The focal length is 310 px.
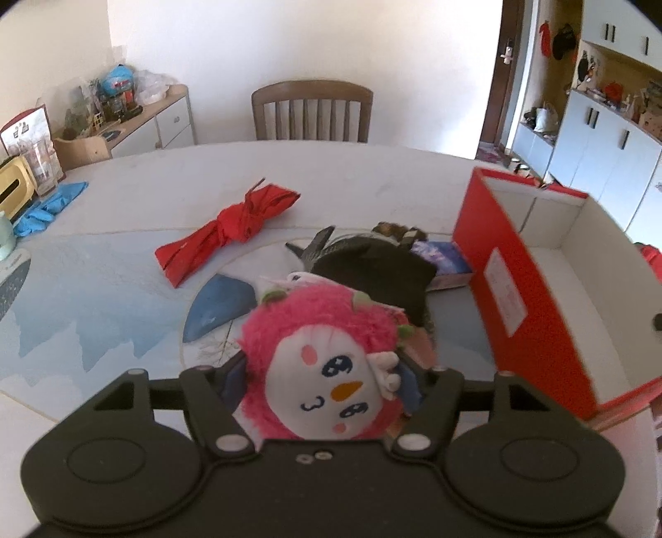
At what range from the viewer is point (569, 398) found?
5.34 inches

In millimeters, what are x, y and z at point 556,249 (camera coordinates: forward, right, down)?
(343, 321, -44)

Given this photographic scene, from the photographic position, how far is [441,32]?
78.0cm

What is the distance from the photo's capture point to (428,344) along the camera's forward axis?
226 mm

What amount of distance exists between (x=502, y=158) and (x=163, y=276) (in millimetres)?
2614

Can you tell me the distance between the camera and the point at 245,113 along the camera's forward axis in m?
0.968

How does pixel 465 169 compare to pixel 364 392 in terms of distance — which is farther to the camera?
pixel 465 169

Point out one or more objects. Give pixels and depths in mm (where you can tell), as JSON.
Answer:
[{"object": "folded red umbrella", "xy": [232, 228], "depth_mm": 300}, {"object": "blue cloth", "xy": [49, 204]}, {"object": "small blue box", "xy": [443, 256], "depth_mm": 284}, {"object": "wooden chair", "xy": [313, 111], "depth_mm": 946}, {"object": "red cardboard box", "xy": [533, 297]}, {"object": "grey glove", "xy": [315, 247]}]

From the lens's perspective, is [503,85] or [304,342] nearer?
[304,342]

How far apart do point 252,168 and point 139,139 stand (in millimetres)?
585

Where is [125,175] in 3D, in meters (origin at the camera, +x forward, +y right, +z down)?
(0.465, -0.376, -0.197)

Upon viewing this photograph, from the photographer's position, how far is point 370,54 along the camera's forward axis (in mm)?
848

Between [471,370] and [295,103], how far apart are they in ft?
3.275

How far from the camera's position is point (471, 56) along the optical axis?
2.748 ft

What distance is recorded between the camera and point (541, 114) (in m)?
1.590

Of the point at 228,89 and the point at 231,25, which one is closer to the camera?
the point at 231,25

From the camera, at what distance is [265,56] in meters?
0.829

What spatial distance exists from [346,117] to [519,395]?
1.042 metres
